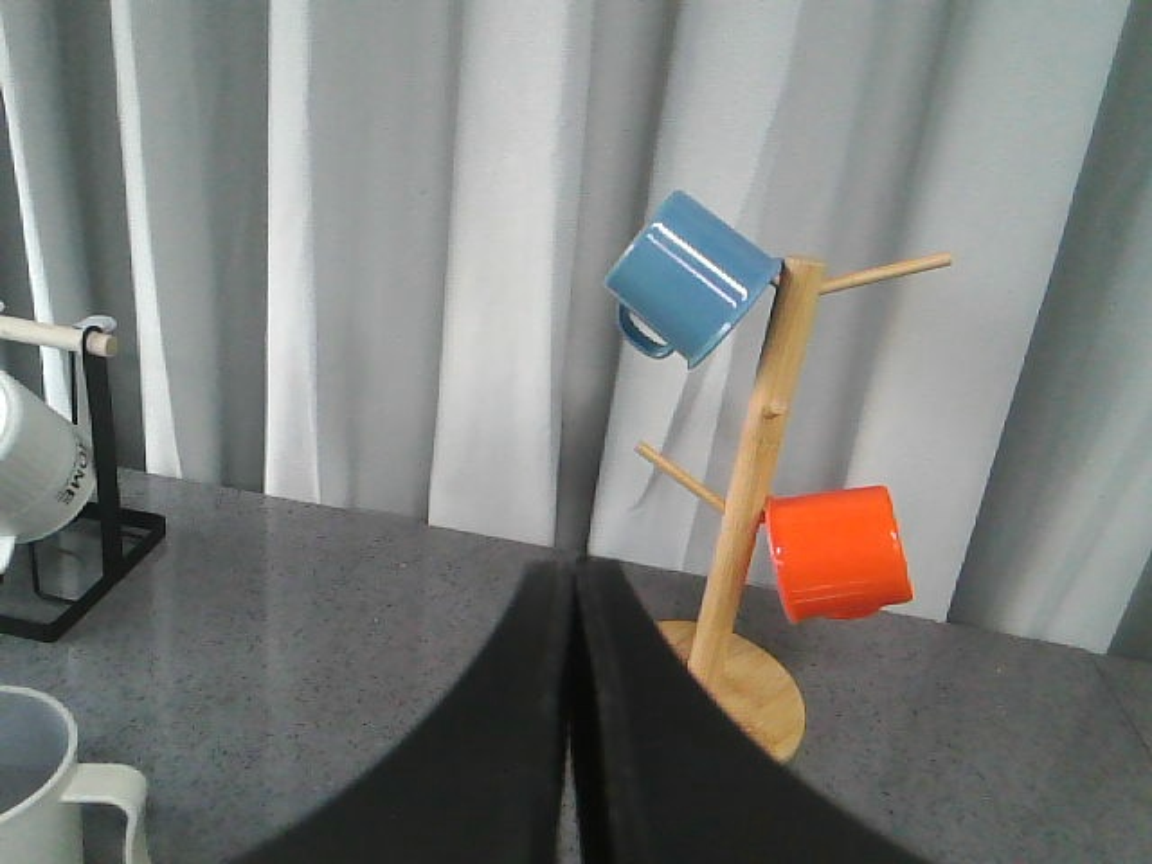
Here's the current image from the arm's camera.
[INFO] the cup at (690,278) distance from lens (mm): 441
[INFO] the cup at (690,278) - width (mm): 64
